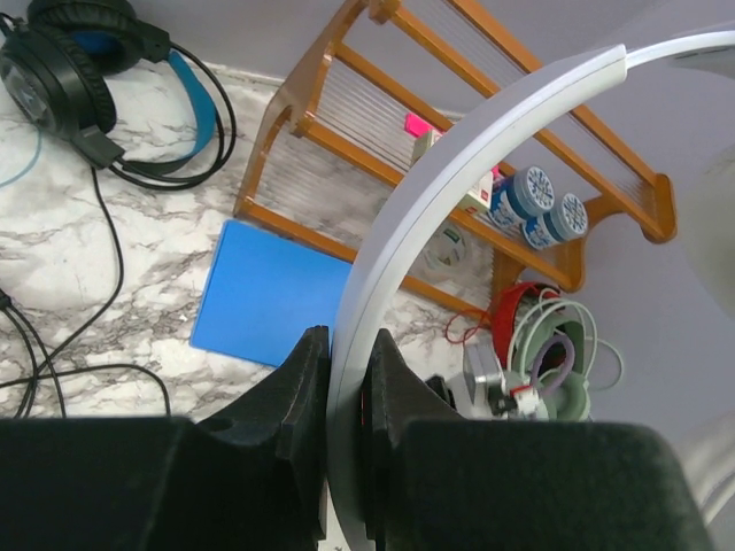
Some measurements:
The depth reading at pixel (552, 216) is 60.8 centimeters.
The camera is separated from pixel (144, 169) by 47.0 centimeters.
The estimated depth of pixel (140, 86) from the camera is 53.2 centimeters.
